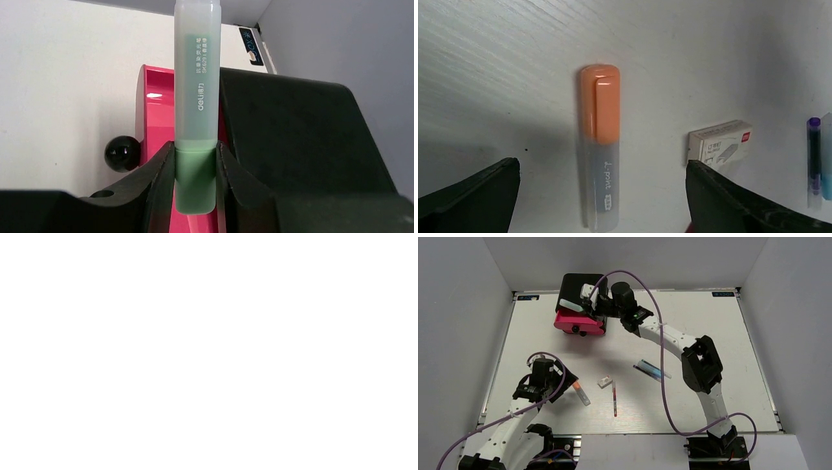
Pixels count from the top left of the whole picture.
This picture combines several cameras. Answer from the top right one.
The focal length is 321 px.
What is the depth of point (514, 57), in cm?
16.7
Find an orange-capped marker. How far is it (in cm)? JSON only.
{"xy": [599, 151], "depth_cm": 19.8}
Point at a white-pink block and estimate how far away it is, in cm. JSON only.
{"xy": [722, 141], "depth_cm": 24.6}
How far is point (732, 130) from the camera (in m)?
0.25
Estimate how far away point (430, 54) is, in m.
0.15
